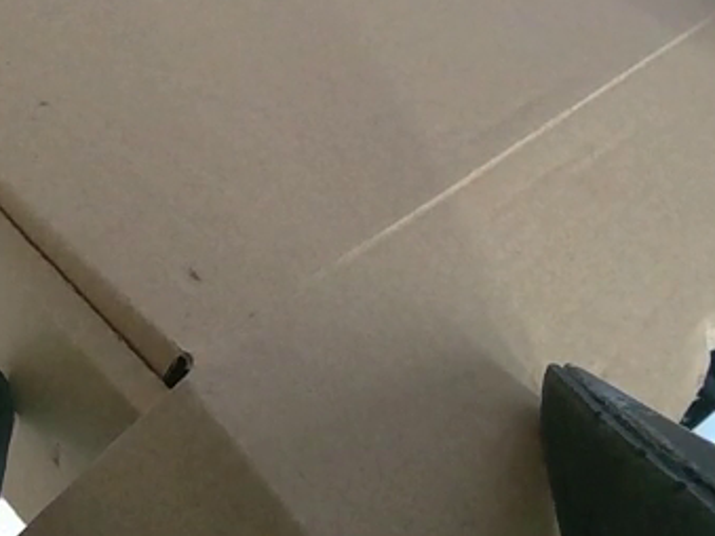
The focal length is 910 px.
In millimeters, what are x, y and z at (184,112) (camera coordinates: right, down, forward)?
(-30, -26, 154)

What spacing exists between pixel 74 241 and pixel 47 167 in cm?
1.5

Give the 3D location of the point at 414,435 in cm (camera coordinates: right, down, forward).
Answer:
(0.8, 2.5, 13.8)

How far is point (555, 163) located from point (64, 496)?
116 mm

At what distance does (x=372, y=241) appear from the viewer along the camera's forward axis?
0.152 meters

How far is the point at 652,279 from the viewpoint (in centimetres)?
18.7

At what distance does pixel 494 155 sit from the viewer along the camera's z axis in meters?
0.179

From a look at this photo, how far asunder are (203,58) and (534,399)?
8.3cm

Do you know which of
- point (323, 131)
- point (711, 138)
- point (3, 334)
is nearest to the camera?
point (3, 334)

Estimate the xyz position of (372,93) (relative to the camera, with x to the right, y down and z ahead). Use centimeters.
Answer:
(0.2, -3.3, 17.4)

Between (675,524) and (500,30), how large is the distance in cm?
13.1

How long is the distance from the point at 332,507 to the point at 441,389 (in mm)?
29

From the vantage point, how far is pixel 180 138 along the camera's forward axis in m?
0.150

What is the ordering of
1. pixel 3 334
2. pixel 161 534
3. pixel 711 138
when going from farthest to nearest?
pixel 711 138 > pixel 3 334 > pixel 161 534

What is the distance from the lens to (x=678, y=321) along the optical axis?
0.608ft

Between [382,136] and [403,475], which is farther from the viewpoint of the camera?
[382,136]

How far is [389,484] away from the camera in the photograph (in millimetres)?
131

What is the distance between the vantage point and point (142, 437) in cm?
12.2

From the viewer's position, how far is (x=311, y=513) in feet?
0.403

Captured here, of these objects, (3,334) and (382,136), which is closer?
(3,334)

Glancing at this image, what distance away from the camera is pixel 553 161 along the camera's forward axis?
0.187 m

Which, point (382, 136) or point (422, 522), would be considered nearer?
point (422, 522)
